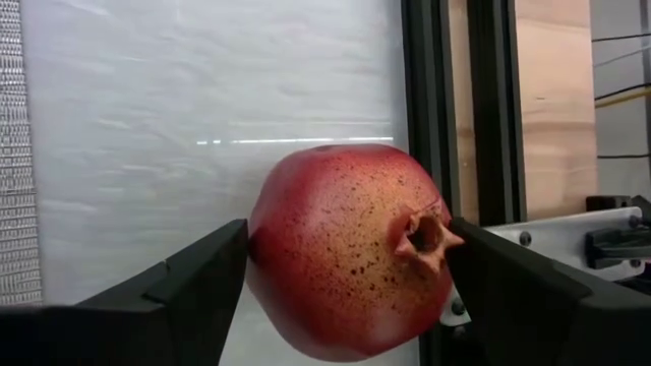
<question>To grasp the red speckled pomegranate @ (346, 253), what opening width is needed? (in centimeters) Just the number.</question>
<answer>6.8</answer>
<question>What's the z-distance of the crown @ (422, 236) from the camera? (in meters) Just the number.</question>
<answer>0.099</answer>
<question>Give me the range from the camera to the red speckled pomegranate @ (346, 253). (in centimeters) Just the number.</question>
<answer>9.4</answer>
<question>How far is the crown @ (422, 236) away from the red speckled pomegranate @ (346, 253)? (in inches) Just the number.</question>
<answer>1.0</answer>
